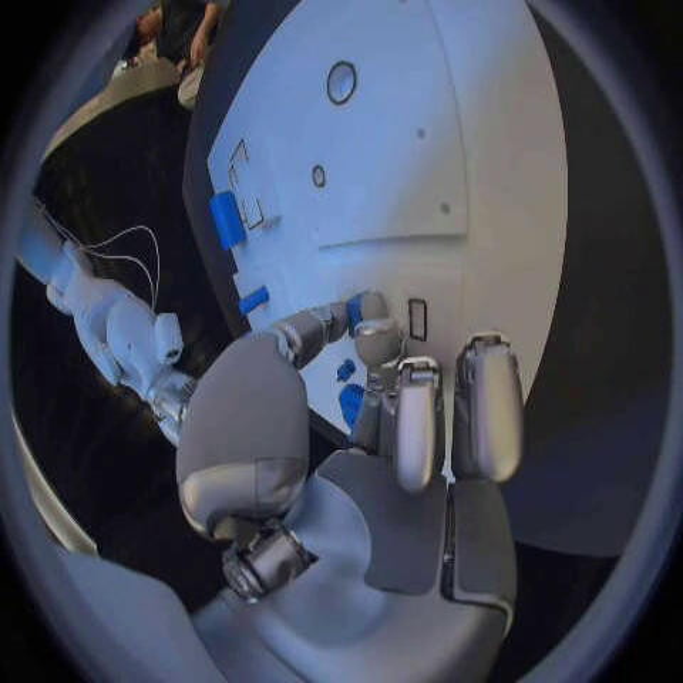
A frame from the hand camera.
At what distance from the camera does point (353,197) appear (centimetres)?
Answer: 10.4 centimeters
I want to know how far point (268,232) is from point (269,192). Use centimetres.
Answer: 4.4 centimeters
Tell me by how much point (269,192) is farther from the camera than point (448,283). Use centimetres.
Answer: 5.3 centimeters
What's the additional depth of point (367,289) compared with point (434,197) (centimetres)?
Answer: 5.5 centimeters
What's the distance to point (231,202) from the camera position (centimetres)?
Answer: 19.6 centimeters
